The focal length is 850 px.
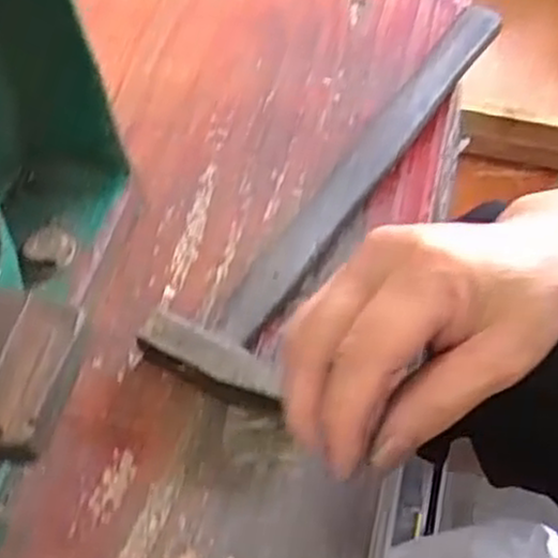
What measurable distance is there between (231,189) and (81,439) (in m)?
0.153

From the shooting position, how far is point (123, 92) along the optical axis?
0.507m

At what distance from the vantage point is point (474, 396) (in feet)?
0.908

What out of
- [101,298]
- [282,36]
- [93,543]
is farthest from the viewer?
[282,36]

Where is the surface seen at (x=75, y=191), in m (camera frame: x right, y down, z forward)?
(-0.100, -0.043, 0.436)

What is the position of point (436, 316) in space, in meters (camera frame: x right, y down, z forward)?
(0.049, 0.012, 0.265)

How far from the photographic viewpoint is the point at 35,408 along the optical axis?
28.5 centimetres

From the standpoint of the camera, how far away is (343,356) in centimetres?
27.0

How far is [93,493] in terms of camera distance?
1.167ft

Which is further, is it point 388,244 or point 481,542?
point 481,542

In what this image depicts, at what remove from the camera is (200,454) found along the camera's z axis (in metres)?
0.361

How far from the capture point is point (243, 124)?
1.579 ft

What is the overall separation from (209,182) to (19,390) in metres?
0.199

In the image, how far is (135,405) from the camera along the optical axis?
0.379 meters

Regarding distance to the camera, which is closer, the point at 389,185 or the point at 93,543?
the point at 93,543

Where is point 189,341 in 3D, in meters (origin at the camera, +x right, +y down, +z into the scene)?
(-0.039, 0.027, 0.374)

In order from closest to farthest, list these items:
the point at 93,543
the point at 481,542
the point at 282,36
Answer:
the point at 93,543 → the point at 282,36 → the point at 481,542

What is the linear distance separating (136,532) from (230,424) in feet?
0.196

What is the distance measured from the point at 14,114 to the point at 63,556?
205mm

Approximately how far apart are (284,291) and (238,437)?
7.2 cm

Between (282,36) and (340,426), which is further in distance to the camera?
(282,36)

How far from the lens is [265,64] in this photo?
506mm

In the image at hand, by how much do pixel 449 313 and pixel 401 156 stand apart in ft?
0.631
